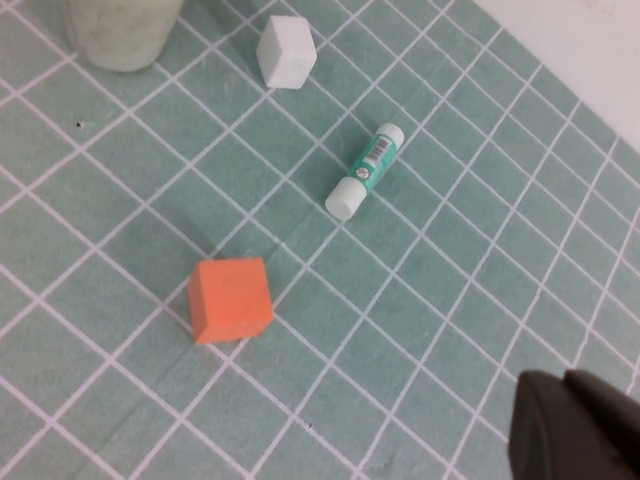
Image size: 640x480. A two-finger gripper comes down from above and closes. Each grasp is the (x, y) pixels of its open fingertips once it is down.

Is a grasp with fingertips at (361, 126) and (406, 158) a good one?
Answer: Yes

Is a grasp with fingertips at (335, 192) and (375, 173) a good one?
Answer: No

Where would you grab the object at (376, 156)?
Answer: [[339, 155], [386, 193]]

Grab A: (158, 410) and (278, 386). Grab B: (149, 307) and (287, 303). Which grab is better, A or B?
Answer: B

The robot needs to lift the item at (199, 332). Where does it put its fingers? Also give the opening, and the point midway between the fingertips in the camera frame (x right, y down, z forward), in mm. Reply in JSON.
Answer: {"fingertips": [[152, 318], [285, 295]], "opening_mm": 78, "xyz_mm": [-51, 33, 340]}

